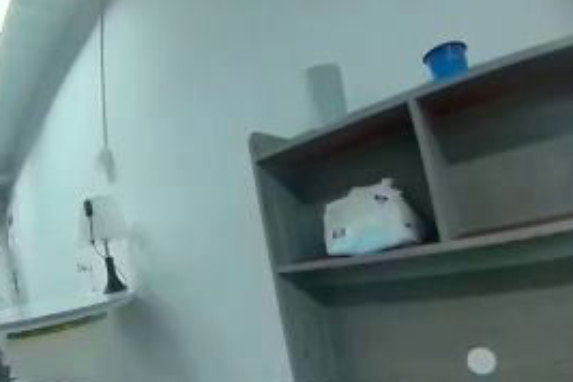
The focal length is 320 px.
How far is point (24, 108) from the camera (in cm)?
256.1
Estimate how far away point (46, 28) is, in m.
1.788
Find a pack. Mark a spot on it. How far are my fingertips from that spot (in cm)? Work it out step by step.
Where the fingertips would meet: at (277, 374), depth: about 10.7 cm
Pack: at (376, 217), depth: about 48.9 cm
Forward = object depth - fingertip depth = 48.9 - 10.7 = 38.2 cm
Right of the fingertips: about 12.8 cm
Down from the fingertips: about -6.1 cm
Straight-line distance = sqrt(forward^2 + right^2 + down^2) = sqrt(38.2^2 + 12.8^2 + (-6.1)^2) = 40.7 cm
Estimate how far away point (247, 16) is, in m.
0.782
